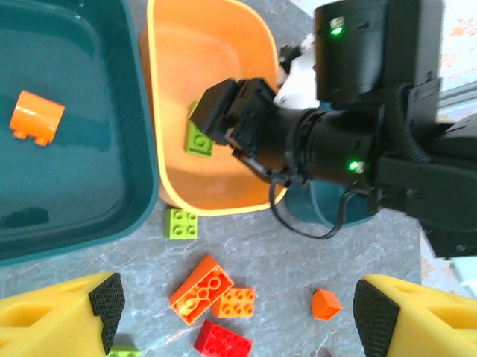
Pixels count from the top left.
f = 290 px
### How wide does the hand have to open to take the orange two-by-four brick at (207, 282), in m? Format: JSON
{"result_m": 0.039}

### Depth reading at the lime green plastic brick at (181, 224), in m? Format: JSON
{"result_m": 0.316}

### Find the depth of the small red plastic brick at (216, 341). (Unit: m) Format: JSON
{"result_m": 0.323}

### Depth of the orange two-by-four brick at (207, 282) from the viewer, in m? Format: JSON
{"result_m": 0.315}

